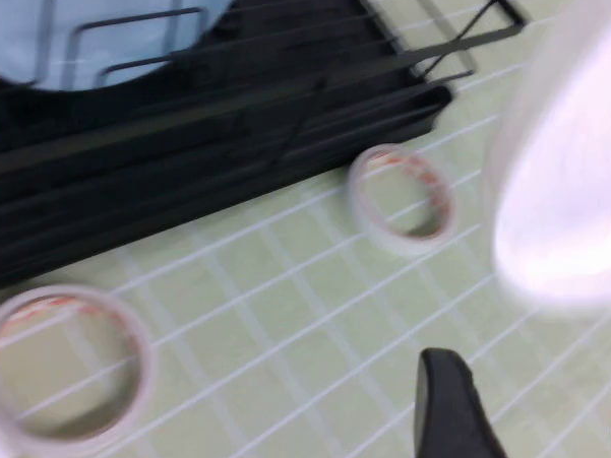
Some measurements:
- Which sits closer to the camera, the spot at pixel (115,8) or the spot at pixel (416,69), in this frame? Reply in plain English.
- The spot at pixel (115,8) is in front.
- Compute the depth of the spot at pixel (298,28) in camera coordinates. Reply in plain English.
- I'd say 53.5 centimetres.
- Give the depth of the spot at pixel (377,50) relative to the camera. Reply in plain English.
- 56.0 centimetres from the camera.
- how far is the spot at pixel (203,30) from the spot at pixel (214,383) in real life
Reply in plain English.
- That's roughly 23.9 centimetres.
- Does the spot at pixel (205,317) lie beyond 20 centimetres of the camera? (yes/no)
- Yes
